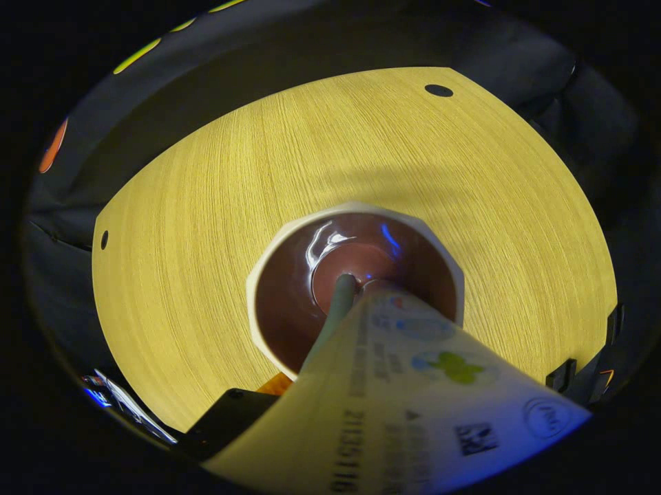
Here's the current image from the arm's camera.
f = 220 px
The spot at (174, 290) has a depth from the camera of 243 mm.
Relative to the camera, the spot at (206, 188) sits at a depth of 267 mm.
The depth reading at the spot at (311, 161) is 250 mm.
